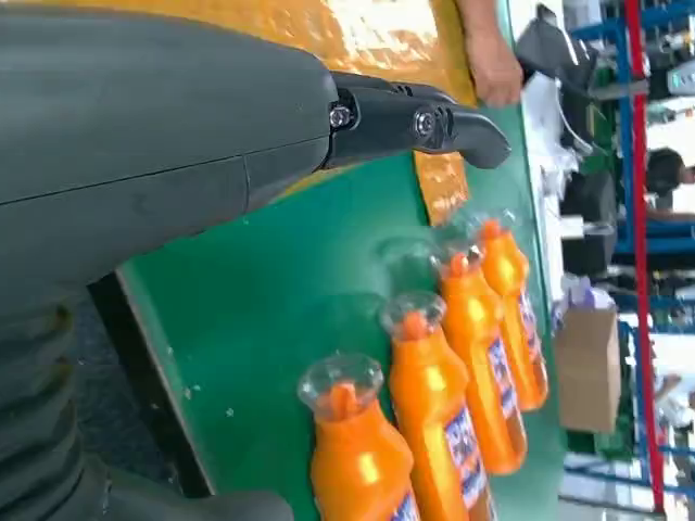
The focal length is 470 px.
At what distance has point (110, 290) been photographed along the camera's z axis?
248mm

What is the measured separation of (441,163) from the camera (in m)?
0.531

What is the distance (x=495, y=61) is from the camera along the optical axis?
2.039 ft

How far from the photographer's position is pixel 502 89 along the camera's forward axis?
644mm
